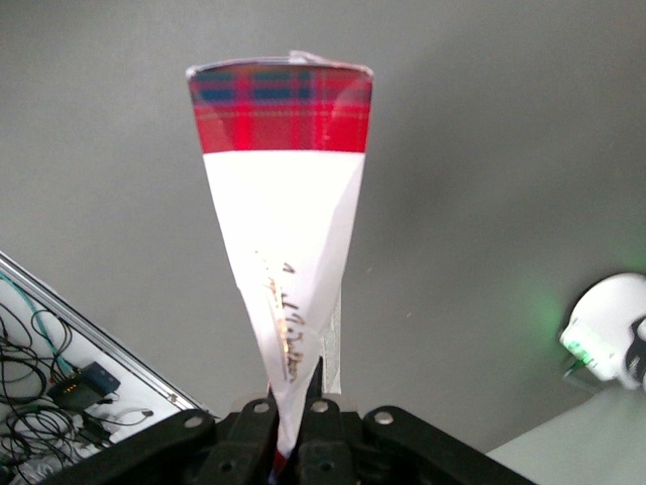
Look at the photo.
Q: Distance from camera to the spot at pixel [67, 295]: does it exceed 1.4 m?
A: no
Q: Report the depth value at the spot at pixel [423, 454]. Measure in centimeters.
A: ~9.3 cm
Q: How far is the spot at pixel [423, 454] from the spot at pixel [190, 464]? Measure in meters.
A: ~0.063 m
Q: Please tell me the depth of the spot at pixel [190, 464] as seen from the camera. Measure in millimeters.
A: ~106 mm
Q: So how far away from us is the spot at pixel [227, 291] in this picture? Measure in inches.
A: ~23.7 in
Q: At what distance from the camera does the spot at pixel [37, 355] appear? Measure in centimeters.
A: ~136.4 cm
